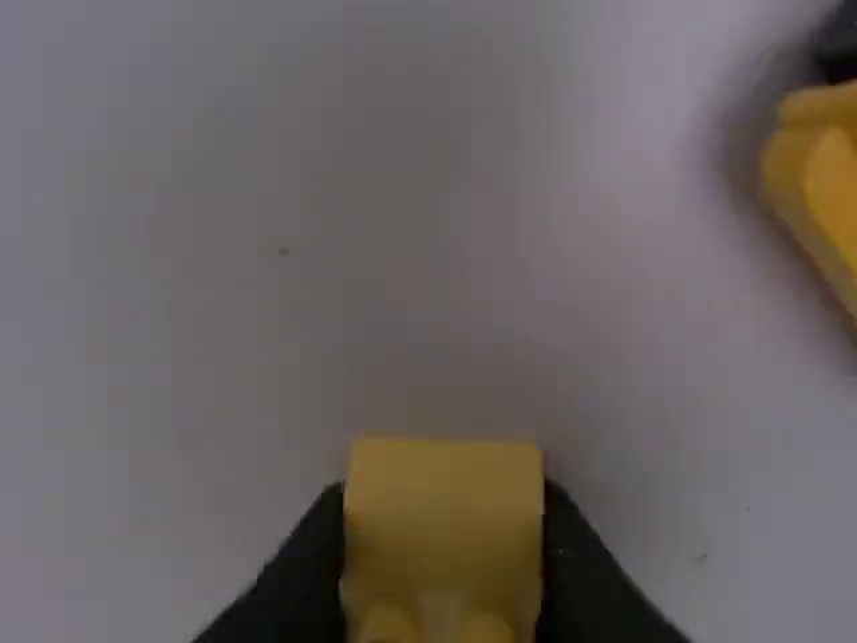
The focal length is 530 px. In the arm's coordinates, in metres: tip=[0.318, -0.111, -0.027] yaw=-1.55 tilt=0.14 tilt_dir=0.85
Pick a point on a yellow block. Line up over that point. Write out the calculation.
Yellow block: pixel (442, 504)
Spot straight below the gripper: (442, 516)
Error right in the image ≈ 0.001 m
Error up in the image ≈ 0.014 m
Image right, in the arm's axes = (cos(yaw), sin(yaw)) = (cos(-1.55), sin(-1.55)) = (0.021, -1.000)
Image up, in the arm's axes = (-sin(yaw), cos(yaw)) = (1.000, 0.021)
Move = error right * image right + error up * image up = 0.001 * (0.021, -1.000) + 0.014 * (1.000, 0.021) = (0.014, -0.001) m
New position = tip + move = (0.318, -0.111) + (0.014, -0.001) = (0.332, -0.112) m
Length of the move = sqrt(0.014^2 + (-0.001)^2) = 0.014 m
Lined up before the move (within 0.02 m)? 0.014 < 0.02, so yes
